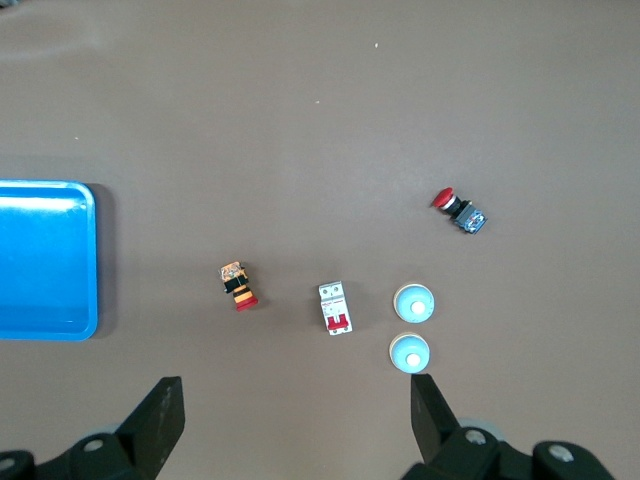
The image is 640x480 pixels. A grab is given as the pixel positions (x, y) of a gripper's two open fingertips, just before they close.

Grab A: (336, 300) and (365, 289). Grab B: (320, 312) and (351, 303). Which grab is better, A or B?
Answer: B

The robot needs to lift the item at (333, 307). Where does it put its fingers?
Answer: [[318, 311], [352, 302]]

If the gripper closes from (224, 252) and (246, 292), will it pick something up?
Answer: No

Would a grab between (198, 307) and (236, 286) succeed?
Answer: No

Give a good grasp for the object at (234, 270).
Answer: [[224, 291], [255, 277]]

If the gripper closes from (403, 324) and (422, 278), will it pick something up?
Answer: Yes

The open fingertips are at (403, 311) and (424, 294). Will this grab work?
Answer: No

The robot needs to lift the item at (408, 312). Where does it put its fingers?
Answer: [[393, 319], [434, 287]]

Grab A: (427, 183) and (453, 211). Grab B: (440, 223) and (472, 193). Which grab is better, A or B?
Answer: B

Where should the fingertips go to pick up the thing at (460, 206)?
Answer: [[445, 224], [469, 197]]

